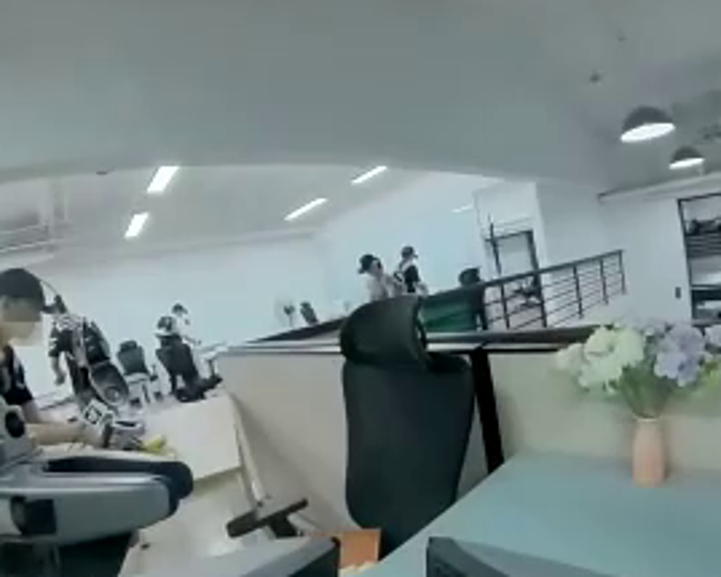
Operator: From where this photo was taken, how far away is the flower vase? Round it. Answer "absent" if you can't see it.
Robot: 55 cm.
